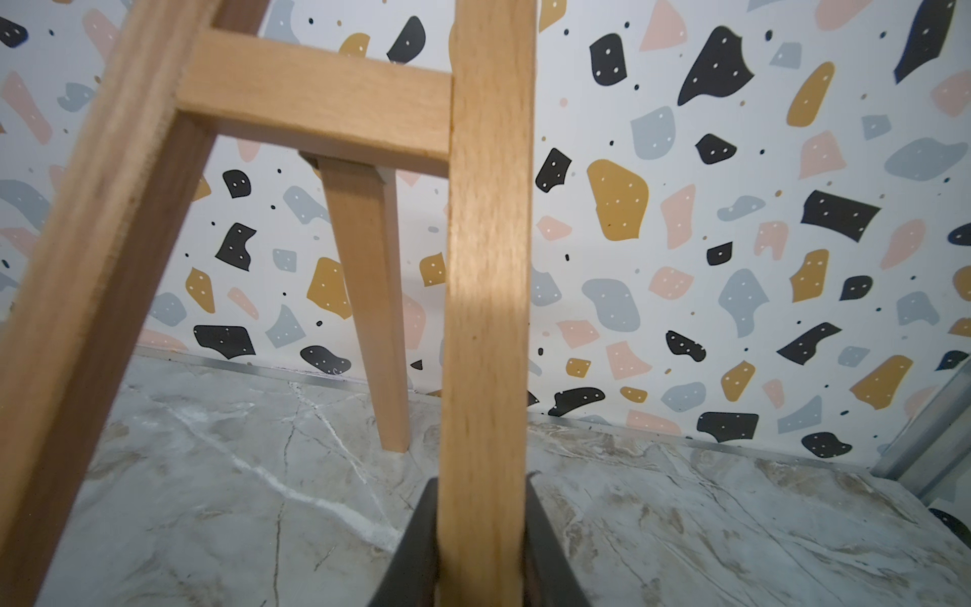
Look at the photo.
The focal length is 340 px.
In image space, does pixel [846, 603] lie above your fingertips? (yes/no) No.
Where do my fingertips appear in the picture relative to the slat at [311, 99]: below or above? The fingertips appear below the slat at [311, 99] in the picture.
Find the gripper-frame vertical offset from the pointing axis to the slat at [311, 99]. For the arm to point straight at the slat at [311, 99], its up/down shift in the gripper frame is 91 mm up.
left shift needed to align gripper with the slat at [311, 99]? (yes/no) Yes.
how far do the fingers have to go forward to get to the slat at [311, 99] The remaining forward travel before the fingers are even with the slat at [311, 99] is 25 mm.
